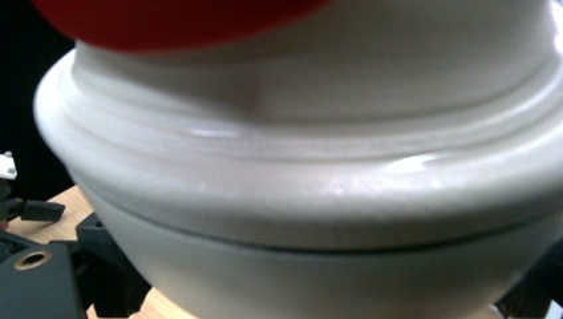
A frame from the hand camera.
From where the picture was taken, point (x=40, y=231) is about 37.1 cm away.
